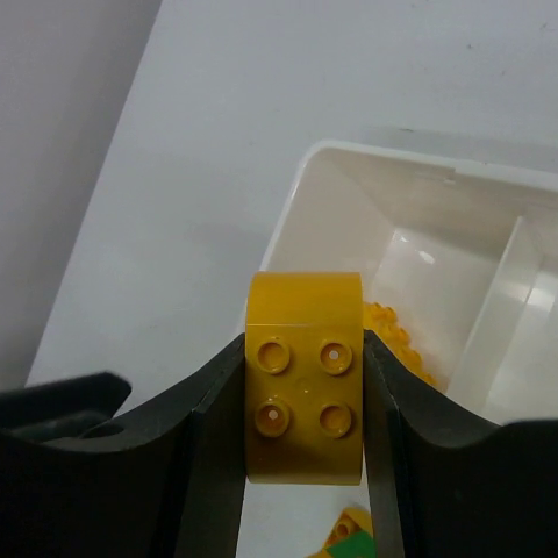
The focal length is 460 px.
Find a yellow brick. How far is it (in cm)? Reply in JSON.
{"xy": [305, 377], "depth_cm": 11.9}
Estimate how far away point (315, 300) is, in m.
0.125
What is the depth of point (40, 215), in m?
0.581
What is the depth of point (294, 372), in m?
0.119
